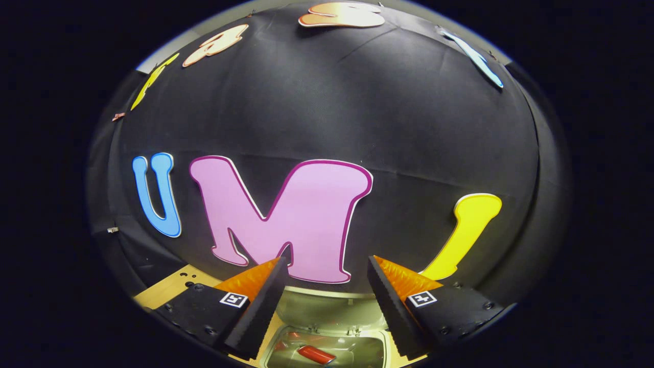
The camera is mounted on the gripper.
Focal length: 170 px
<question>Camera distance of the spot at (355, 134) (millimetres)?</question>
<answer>215</answer>
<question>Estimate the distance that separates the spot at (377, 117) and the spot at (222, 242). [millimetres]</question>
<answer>417</answer>
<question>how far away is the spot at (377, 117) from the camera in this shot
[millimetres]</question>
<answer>204</answer>
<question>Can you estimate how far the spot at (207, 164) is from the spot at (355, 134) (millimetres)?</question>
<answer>270</answer>
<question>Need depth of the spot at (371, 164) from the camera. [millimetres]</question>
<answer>225</answer>
